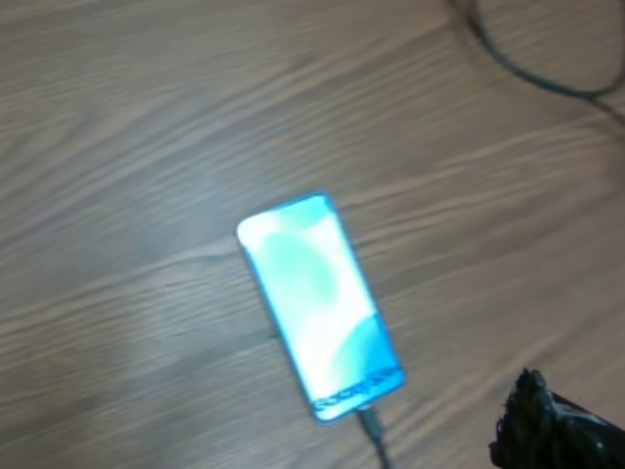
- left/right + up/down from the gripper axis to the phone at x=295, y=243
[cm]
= right by 3.9 and down by 13.8
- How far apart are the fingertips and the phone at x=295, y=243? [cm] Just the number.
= 33.7
